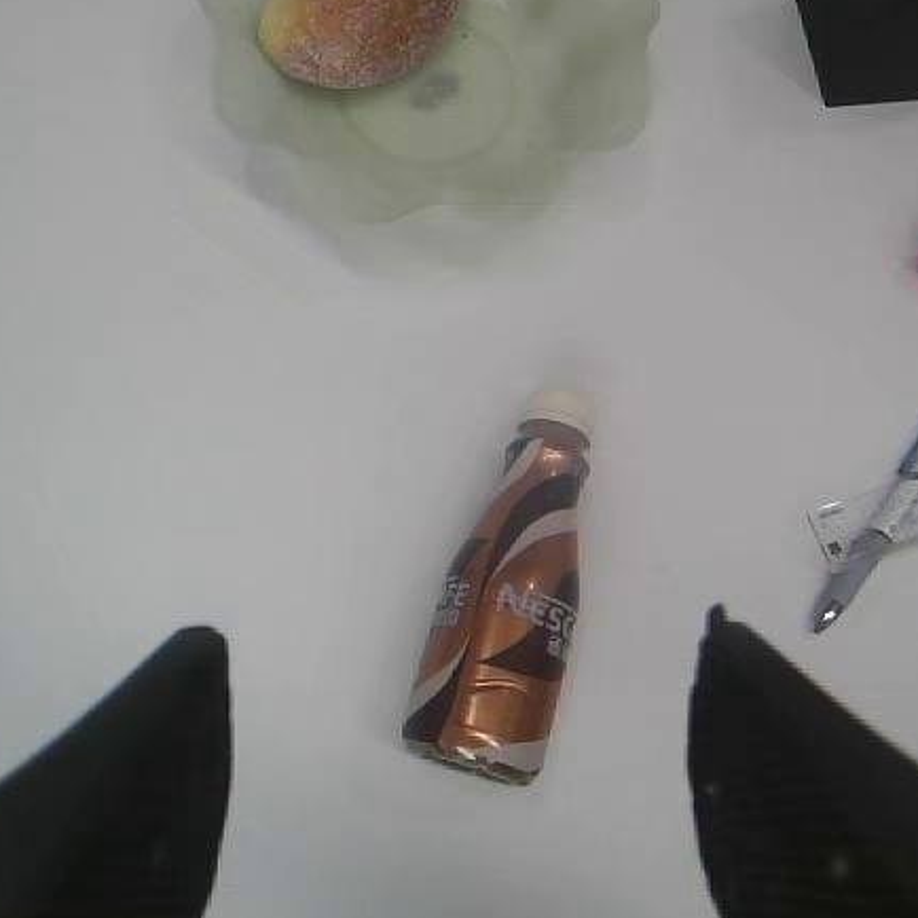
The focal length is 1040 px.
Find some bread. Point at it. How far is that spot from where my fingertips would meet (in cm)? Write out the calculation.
Where the fingertips would meet: at (463, 699), depth ≈ 12.0 cm
Bread: at (354, 20), depth ≈ 48.7 cm
Forward = object depth - fingertip depth = 48.7 - 12.0 = 36.7 cm
Right of the fingertips ≈ -4.4 cm
Down from the fingertips ≈ -22.1 cm
Straight-line distance = sqrt(forward^2 + right^2 + down^2) = sqrt(36.7^2 + (-4.4)^2 + (-22.1)^2) = 43.1 cm
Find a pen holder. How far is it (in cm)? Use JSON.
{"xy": [900, 24], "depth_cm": 50.4}
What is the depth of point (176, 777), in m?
0.098
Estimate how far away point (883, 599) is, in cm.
47.6
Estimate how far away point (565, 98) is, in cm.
53.0
